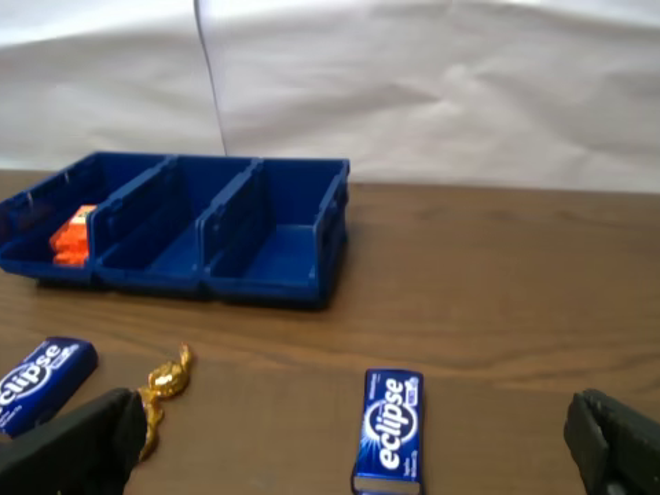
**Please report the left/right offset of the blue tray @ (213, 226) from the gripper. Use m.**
Looks like 0.130 m left.

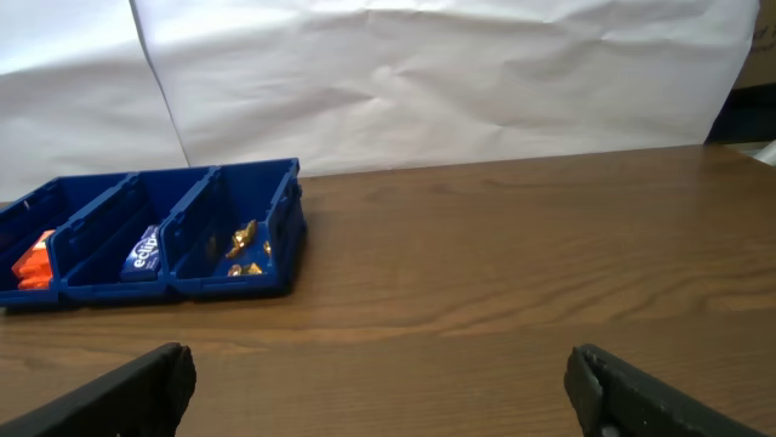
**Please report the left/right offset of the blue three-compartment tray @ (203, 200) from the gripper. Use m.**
Looks like 0.197 m left.

